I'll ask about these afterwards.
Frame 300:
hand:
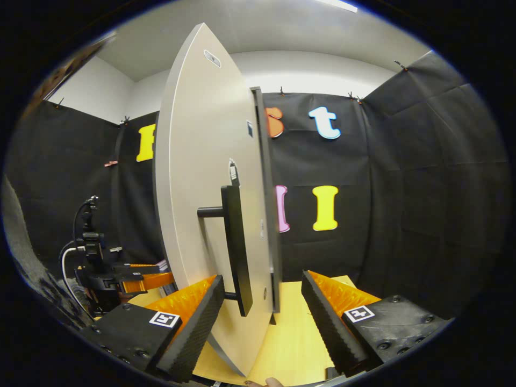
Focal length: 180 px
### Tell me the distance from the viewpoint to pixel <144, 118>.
975 millimeters, roughly.

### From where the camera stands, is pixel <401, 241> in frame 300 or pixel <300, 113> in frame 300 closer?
Looks like pixel <401, 241> in frame 300.

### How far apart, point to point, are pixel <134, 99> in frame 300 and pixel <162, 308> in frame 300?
About 1790 millimeters.

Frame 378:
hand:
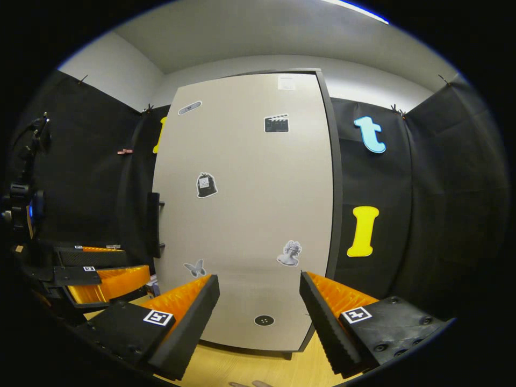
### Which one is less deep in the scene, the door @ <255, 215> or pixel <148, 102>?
It looks like the door @ <255, 215> is nearer.

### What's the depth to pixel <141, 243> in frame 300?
Looks like 883 millimeters.

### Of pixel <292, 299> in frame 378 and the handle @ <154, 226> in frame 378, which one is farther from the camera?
That would be the handle @ <154, 226> in frame 378.

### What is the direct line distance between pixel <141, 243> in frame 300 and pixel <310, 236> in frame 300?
It comes to 1060 millimeters.

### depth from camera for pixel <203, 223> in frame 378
About 307 millimeters.

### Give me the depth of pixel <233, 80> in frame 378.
Close to 343 millimeters.

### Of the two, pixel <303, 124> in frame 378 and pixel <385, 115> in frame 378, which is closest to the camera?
The closer one is pixel <303, 124> in frame 378.

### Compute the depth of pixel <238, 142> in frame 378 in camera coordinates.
Roughly 314 millimeters.

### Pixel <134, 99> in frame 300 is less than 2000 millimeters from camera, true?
Yes

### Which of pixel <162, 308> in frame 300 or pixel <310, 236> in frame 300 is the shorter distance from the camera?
Pretty sure it's pixel <162, 308> in frame 300.

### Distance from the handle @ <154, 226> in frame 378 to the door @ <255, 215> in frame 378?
207 millimeters

